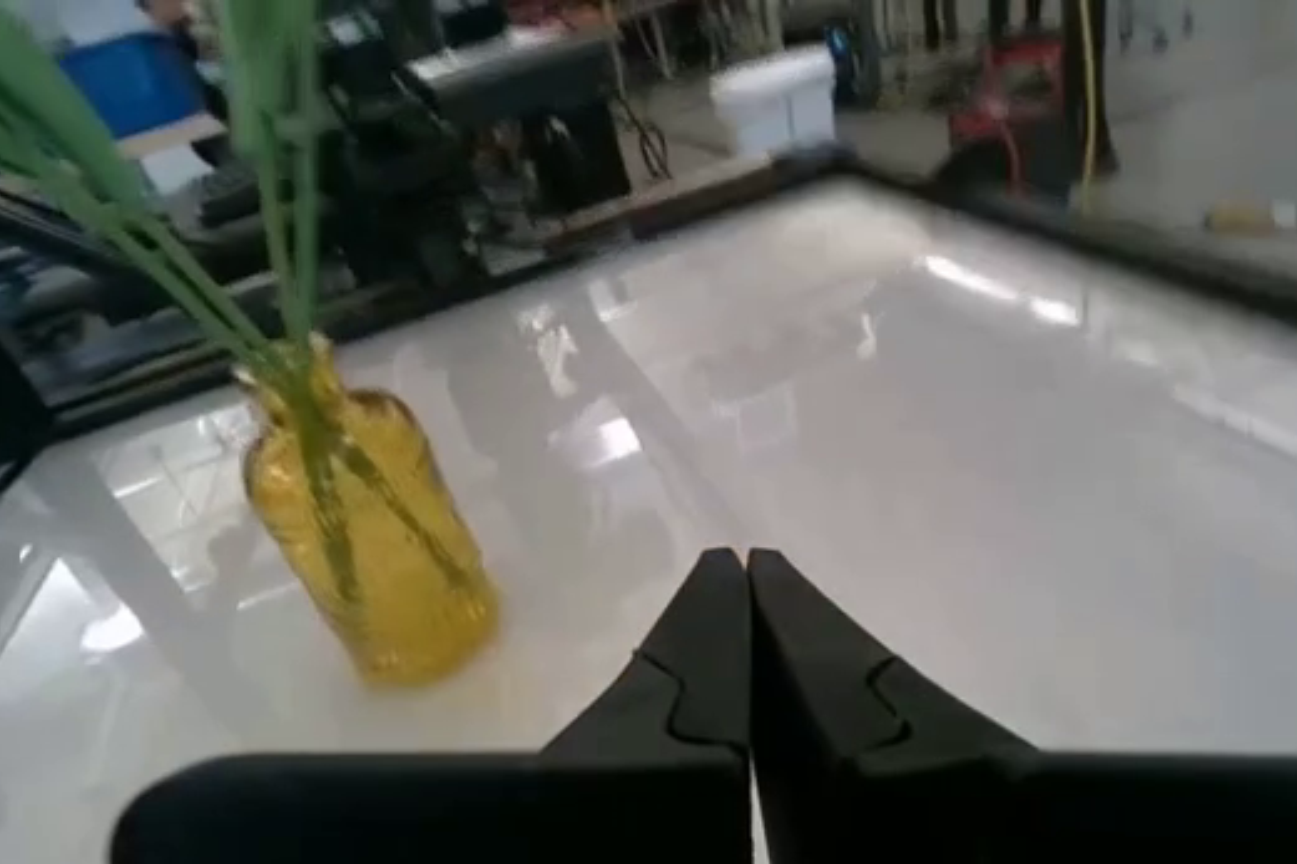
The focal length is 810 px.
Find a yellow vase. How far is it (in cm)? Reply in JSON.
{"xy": [399, 588], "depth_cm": 29.4}
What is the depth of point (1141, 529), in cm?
26.7
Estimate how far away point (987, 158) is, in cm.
253.7
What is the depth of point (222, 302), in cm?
25.1
